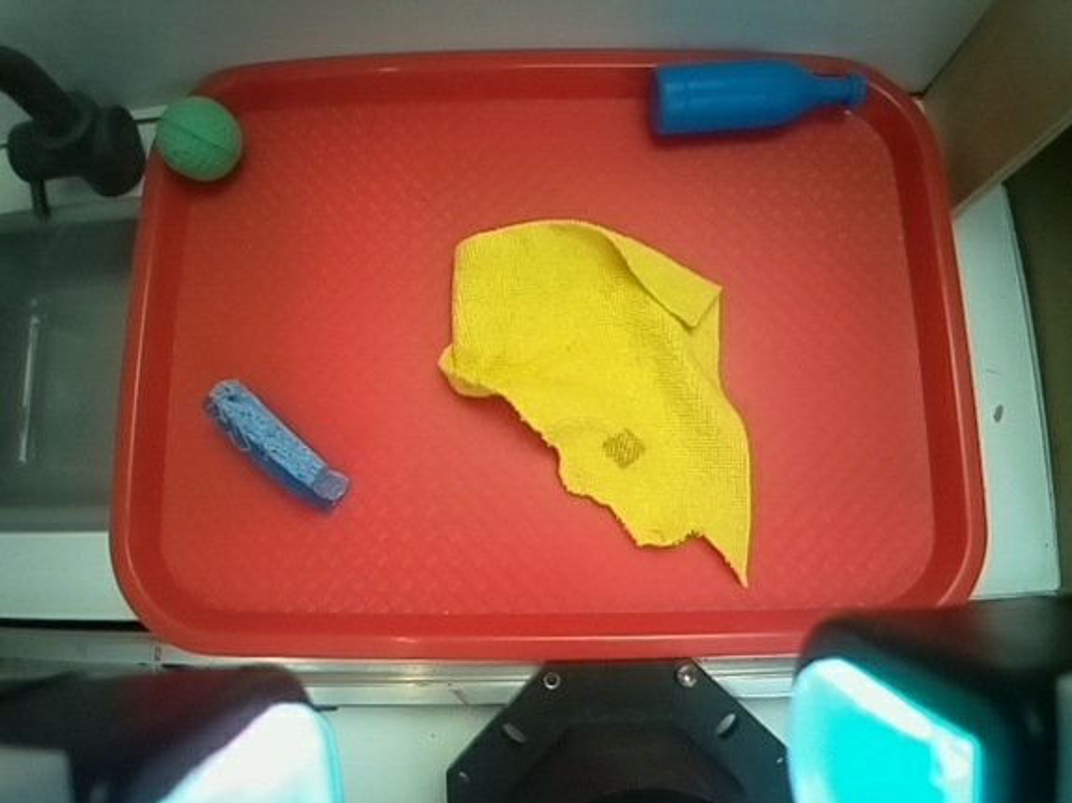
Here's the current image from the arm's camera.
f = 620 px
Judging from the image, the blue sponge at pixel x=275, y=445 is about 7.3 centimeters long.
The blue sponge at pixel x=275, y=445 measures 2.1 centimeters across.
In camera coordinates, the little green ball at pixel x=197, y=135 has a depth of 28.2 centimeters.
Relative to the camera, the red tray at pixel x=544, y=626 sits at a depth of 27.4 centimeters.
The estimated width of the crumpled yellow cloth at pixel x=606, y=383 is 11.5 centimeters.
